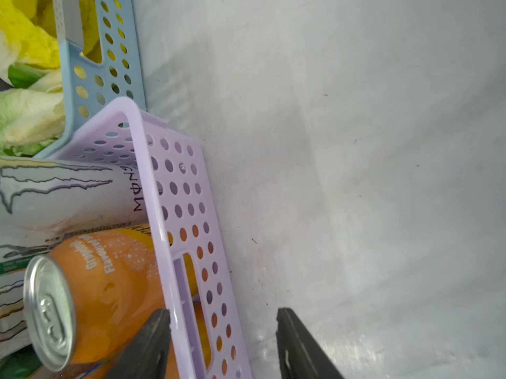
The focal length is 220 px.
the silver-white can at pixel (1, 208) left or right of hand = left
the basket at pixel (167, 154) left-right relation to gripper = left
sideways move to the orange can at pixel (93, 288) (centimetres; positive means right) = -6.3
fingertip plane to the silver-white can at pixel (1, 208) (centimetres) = 3.0
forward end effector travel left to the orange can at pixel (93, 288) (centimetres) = 1.2
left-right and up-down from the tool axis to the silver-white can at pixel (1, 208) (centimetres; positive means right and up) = (-11.0, 3.5)
